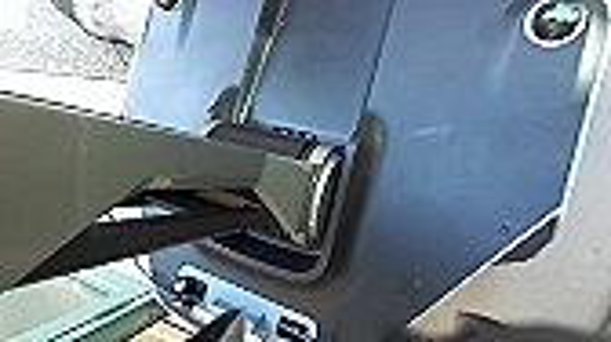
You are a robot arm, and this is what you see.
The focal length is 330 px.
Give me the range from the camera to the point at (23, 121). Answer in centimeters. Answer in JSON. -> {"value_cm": 11.9}
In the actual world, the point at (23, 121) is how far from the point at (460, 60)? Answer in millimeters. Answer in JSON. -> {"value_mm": 412}
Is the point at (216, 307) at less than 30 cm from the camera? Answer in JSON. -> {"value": false}
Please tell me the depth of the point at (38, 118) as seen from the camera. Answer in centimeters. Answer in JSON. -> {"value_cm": 12.2}
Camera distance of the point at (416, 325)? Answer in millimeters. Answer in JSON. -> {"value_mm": 379}
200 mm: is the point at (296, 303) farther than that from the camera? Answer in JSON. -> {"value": true}
